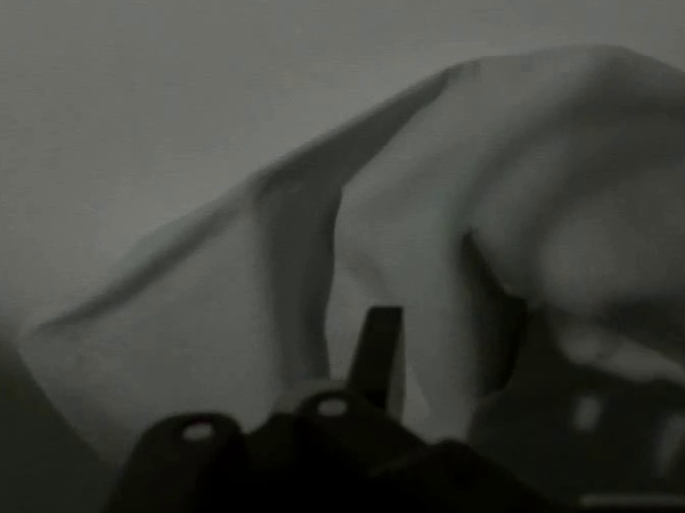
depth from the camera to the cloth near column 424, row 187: 209 millimetres
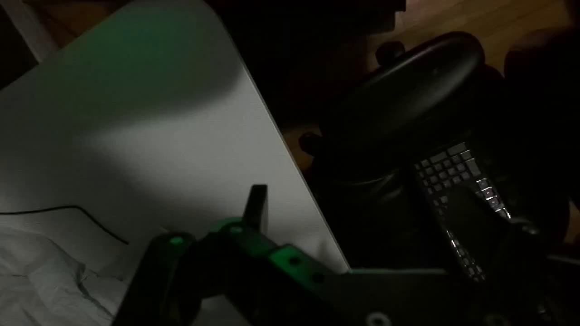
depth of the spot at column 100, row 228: 551 millimetres
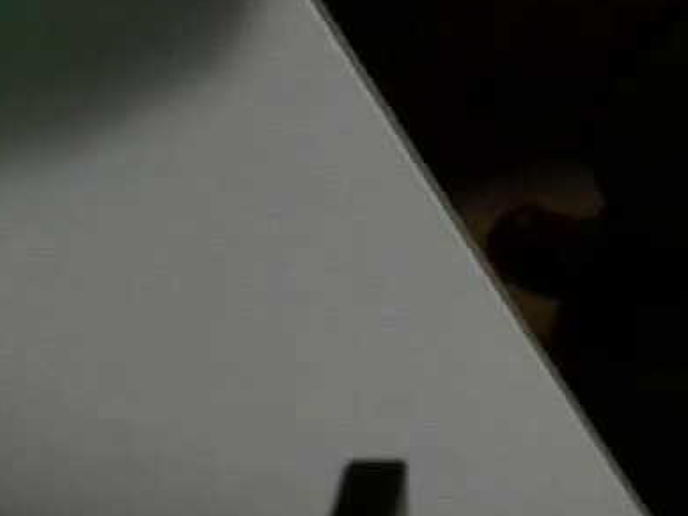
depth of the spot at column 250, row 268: 475 millimetres
